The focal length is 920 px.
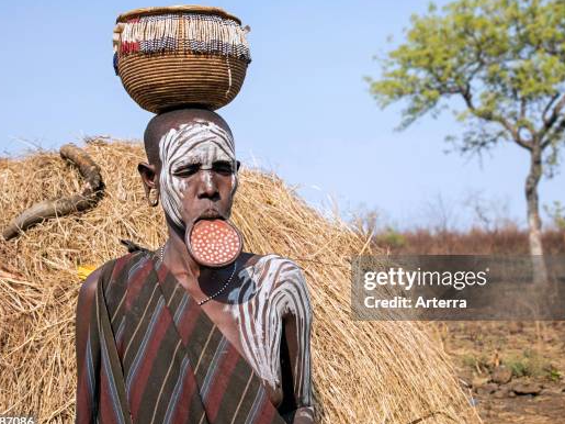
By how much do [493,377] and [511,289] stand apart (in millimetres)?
8573

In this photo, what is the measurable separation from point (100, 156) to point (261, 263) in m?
3.04

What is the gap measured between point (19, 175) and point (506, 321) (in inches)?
369

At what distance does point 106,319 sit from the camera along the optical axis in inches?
87.9

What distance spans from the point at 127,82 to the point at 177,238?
1.38ft

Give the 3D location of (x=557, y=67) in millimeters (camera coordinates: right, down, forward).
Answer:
(5419, -2839, 17971)

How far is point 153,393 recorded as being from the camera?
7.13 feet

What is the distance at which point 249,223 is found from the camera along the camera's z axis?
16.3 feet

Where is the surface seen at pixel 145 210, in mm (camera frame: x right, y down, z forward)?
(-716, -9, 4784)

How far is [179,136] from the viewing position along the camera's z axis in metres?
2.27

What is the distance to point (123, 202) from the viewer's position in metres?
4.85

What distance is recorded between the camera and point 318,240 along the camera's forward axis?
515cm

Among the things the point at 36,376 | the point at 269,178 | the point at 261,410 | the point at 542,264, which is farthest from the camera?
the point at 542,264

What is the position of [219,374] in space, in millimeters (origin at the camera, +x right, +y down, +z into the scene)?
(-150, 387, 2190)

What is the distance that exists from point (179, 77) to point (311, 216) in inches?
124

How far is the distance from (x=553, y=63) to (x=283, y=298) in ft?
55.0

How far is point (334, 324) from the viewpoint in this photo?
4.63 meters

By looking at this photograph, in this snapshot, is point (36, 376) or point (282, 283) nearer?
point (282, 283)

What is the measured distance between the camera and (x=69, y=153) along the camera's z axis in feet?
16.9

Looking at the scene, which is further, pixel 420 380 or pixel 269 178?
pixel 269 178

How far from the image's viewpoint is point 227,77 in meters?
2.30

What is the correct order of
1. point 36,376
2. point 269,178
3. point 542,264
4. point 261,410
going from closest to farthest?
point 261,410, point 36,376, point 269,178, point 542,264

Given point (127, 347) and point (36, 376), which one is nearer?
point (127, 347)
